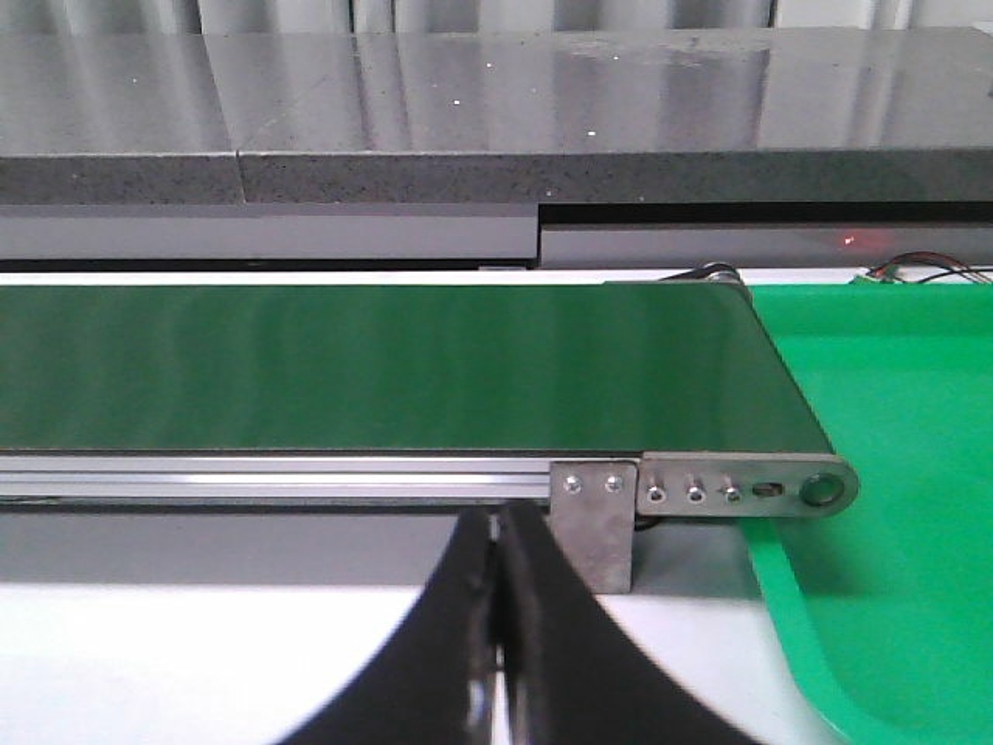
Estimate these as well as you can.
Does the TCP fall short of the green tray located at [877, 590] after 40 cm along its heading?
A: Yes
B: No
B
Which way is the green tray located at [877, 590], left or right of the gripper jaws?
A: left
B: right
B
